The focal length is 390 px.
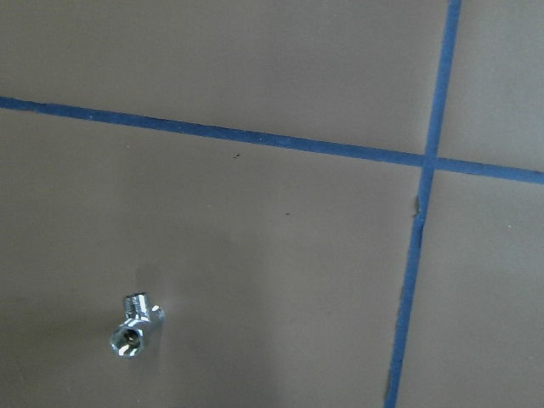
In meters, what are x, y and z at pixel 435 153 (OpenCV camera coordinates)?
(0.134, -0.041, 0.324)

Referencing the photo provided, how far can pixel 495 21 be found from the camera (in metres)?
0.317

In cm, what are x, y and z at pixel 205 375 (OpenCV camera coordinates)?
(-5.9, 15.0, 34.1)

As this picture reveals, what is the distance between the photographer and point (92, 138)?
33.7 centimetres

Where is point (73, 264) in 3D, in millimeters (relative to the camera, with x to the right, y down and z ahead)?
(-174, 54, 343)

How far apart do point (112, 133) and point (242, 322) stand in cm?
19.6

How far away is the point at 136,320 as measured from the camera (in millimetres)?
303

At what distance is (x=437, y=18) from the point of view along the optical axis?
0.319 meters

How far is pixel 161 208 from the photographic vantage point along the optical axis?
0.337 metres

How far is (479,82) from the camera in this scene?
31.9 centimetres

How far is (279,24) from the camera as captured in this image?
325mm

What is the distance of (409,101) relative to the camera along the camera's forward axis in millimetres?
323

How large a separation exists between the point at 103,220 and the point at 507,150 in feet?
1.127

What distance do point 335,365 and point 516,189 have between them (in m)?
0.210

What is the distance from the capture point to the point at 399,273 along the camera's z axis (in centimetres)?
32.9

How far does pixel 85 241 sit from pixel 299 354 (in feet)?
0.687

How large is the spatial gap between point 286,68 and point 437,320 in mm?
246

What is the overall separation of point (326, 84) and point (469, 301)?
21.6cm
